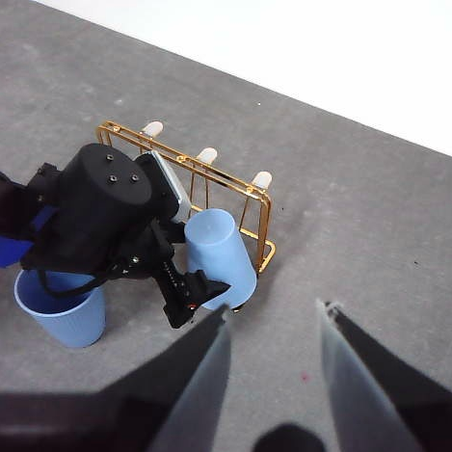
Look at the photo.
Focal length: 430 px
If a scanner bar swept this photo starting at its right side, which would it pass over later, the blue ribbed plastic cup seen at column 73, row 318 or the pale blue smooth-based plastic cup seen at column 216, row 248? the blue ribbed plastic cup
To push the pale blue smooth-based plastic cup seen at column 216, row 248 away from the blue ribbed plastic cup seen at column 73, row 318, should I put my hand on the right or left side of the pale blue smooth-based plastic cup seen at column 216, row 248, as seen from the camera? left
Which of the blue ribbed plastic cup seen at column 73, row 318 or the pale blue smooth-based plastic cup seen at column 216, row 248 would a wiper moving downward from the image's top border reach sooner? the pale blue smooth-based plastic cup
